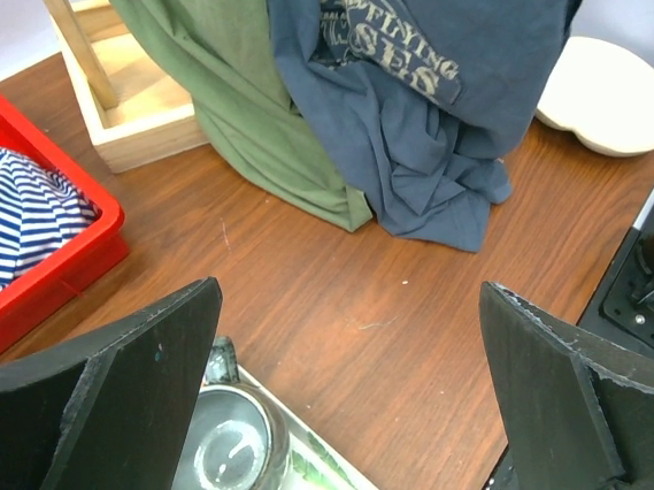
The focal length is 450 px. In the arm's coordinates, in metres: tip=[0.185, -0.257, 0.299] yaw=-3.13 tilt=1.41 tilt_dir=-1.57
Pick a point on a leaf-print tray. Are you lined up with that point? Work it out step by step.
Leaf-print tray: pixel (317, 467)
Spot straight below the gripper: (336, 422)
Offset right in the image ≈ -0.013 m
Offset up in the image ≈ -0.035 m
Image right, in the arm's axes = (cos(yaw), sin(yaw)) = (cos(-3.13), sin(-3.13)) = (-1.000, -0.012)
Image up, in the arm's axes = (-sin(yaw), cos(yaw)) = (0.012, -1.000)
Move = offset right · image right + offset up · image up = -0.013 · (-1.000, -0.012) + (-0.035) · (0.012, -1.000) = (0.013, 0.035) m
Goal = tip + move = (0.185, -0.257) + (0.013, 0.035) = (0.198, -0.222) m
Distance to move = √(0.013² + 0.035²) = 0.037 m
Lined up (within 0.02 m)? 0.037 ≥ 0.02, so no
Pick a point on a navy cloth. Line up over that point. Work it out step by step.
Navy cloth: pixel (417, 47)
Spot straight below the gripper: (336, 422)
Offset right in the image ≈ 0.053 m
Offset up in the image ≈ 0.255 m
Image right, in the arm's axes = (cos(yaw), sin(yaw)) = (cos(-3.13), sin(-3.13)) = (-1.000, -0.012)
Image up, in the arm's axes = (-sin(yaw), cos(yaw)) = (0.012, -1.000)
Move = offset right · image right + offset up · image up = 0.053 · (-1.000, -0.012) + 0.255 · (0.012, -1.000) = (-0.050, -0.256) m
Goal = tip + move = (0.185, -0.257) + (-0.050, -0.256) = (0.135, -0.513) m
Distance to move = √((-0.050)² + (-0.256)²) = 0.261 m
Lined up before the move (within 0.02 m)? 0.261 ≥ 0.02, so no
